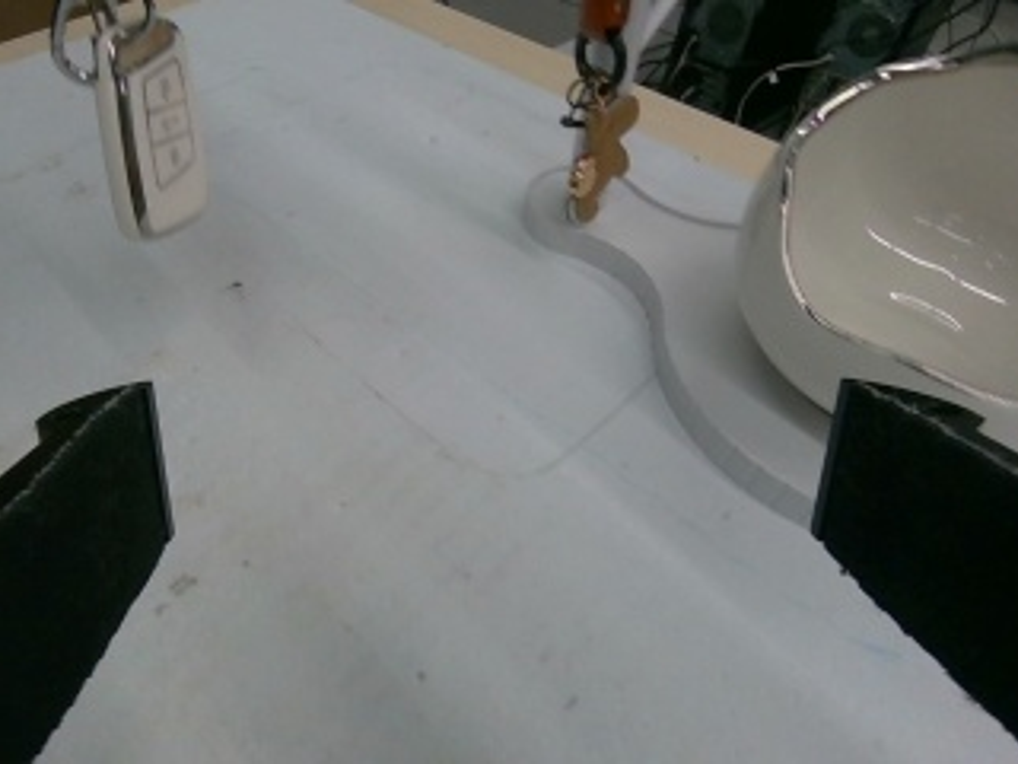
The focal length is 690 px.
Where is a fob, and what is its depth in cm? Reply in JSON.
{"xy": [147, 106], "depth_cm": 22.0}
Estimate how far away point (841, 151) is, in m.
0.246
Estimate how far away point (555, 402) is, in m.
0.274
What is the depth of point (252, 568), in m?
0.229
